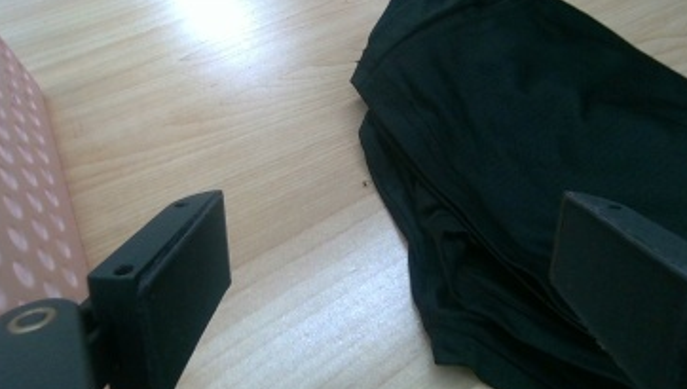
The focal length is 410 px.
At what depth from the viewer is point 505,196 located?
18.5 cm

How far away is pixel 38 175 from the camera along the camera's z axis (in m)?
0.187

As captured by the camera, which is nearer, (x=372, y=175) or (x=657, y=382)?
(x=657, y=382)

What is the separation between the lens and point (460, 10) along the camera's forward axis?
0.695 ft

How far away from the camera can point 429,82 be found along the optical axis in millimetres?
203

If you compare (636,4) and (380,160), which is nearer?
(380,160)

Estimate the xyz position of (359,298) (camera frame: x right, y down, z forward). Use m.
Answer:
(0.007, 0.045, 0.177)

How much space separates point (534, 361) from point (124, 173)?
0.216m

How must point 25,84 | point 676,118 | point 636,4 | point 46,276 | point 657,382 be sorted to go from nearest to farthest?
point 657,382, point 46,276, point 676,118, point 25,84, point 636,4

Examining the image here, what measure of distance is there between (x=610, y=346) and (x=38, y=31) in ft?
1.274

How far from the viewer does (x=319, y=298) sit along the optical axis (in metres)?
0.178

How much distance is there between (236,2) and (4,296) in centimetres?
26.3

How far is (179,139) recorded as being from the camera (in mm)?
236

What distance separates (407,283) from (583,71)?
0.466 feet

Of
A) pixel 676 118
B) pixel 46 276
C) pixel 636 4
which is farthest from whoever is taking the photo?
pixel 636 4

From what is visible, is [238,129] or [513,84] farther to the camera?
[238,129]

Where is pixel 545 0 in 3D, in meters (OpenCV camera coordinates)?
(0.118, -0.113, 0.233)

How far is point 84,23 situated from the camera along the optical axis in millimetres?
308

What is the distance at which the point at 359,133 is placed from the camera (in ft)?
0.720

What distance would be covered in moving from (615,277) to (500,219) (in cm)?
10.6

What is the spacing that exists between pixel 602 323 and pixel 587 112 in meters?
0.144

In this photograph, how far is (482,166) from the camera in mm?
191

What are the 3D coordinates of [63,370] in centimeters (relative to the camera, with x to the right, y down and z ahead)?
(-3.5, 2.2, 5.2)
